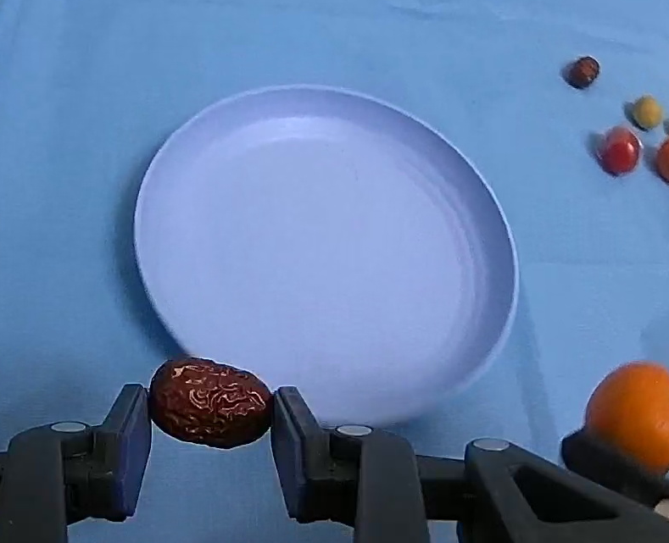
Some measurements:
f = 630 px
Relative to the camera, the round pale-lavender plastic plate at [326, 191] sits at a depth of 13.6 inches.
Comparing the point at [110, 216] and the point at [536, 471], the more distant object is the point at [110, 216].
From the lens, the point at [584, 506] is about 3.3 inches away.
